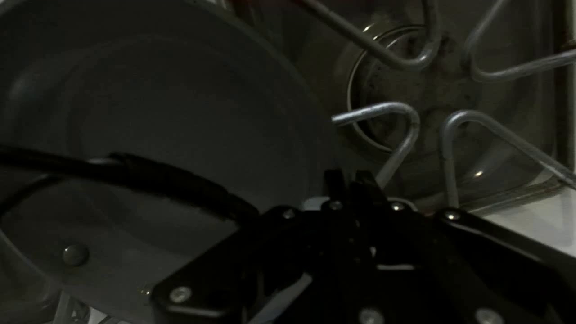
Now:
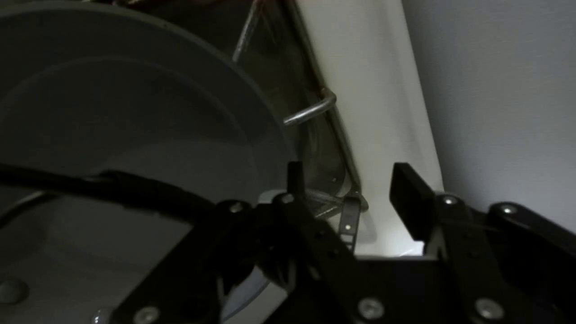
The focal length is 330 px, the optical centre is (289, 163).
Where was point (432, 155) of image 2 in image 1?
out of view
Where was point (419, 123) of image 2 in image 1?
out of view
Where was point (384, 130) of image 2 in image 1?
out of view
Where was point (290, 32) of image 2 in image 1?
out of view
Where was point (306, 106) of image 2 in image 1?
[534, 60]
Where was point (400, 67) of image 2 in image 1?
out of view
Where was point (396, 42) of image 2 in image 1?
out of view
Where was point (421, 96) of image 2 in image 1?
out of view
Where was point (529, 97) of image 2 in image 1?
out of view
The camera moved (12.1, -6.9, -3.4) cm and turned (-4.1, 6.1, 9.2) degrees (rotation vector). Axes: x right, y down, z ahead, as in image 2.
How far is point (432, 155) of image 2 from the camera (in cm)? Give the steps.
Same point in image 1: out of view, so can't triangulate
Estimated depth ≈ 30.8 cm
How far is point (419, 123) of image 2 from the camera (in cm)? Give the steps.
Same point in image 1: out of view, so can't triangulate
Estimated depth ≈ 29.4 cm
